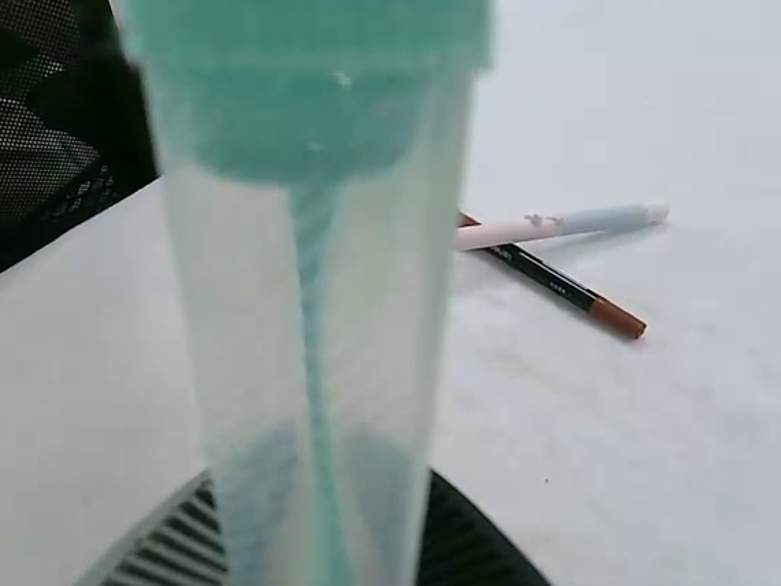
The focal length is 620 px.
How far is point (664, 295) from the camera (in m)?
0.30
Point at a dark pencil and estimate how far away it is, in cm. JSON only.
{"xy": [512, 255], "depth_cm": 32.8}
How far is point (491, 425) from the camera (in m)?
0.27
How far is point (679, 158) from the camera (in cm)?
36.1
